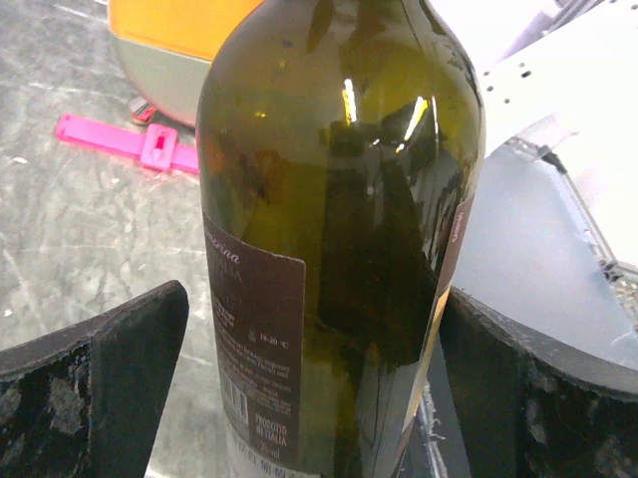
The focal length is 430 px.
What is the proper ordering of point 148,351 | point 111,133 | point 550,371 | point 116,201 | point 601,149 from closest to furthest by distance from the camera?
point 550,371 → point 148,351 → point 116,201 → point 111,133 → point 601,149

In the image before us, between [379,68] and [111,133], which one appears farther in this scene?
[111,133]

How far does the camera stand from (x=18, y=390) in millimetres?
67

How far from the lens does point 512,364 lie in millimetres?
92

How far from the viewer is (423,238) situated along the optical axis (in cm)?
9.4

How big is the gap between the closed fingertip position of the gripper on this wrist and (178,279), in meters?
0.217

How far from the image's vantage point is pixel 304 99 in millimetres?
83

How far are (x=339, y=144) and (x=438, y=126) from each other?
21 millimetres

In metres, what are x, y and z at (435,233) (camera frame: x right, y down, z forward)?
(0.026, -0.001, 0.096)

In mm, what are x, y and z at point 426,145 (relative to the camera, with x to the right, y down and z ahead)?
(22, -19, 86)

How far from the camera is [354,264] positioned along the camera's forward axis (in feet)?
0.305

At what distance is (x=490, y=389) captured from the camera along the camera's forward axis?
10.3 cm

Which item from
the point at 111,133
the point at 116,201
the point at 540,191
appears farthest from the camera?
the point at 540,191

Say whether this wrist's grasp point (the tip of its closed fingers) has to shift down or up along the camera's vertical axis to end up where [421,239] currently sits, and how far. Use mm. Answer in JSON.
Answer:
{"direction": "up", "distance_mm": 18}

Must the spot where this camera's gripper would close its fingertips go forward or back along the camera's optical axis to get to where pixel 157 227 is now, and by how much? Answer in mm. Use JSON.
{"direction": "forward", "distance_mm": 206}

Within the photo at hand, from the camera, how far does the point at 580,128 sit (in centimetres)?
86.6

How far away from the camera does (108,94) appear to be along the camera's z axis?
16.33 inches

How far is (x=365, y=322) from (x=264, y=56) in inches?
2.44

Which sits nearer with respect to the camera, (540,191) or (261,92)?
(261,92)

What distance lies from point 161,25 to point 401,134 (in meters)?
0.307

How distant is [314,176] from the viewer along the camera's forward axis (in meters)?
0.086

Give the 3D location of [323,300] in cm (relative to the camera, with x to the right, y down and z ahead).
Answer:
(0.1, 1.4, 9.7)

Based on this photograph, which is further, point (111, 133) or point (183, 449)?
point (111, 133)

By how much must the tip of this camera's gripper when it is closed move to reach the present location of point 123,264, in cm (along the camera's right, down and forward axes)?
(-14.4, 0.1, 17.5)

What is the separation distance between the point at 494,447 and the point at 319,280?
5.8 cm

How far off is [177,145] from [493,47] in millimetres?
497

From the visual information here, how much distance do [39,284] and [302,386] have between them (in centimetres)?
25.6
